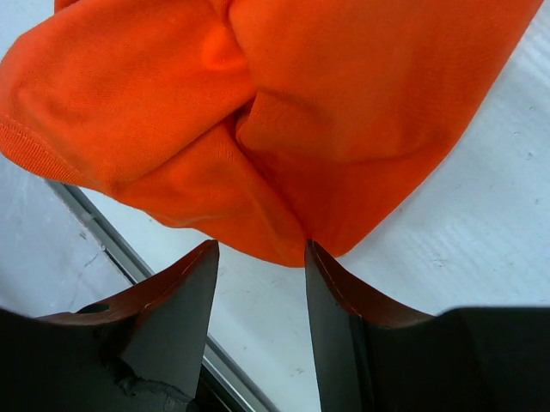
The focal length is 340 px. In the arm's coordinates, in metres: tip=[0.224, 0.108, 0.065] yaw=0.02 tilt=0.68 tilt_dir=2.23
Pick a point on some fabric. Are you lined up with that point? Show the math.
Fabric: pixel (266, 126)
Where the gripper would land if it went straight down: (290, 222)
Offset right in the image ≈ 0.001 m
Offset up in the image ≈ 0.052 m
Image right, in the arm's axes = (cos(yaw), sin(yaw)) = (cos(0.02), sin(0.02)) = (1.000, 0.020)
Image up, in the arm's axes = (-sin(yaw), cos(yaw)) = (-0.020, 1.000)
Move = offset right * image right + offset up * image up = 0.001 * (1.000, 0.020) + 0.052 * (-0.020, 1.000) = (0.000, 0.052) m
New position = tip + move = (0.224, 0.108) + (0.000, 0.052) = (0.224, 0.160) m
Length of the move = sqrt(0.000^2 + 0.052^2) = 0.052 m
Lined up (within 0.02 m)? 0.052 >= 0.02, so no
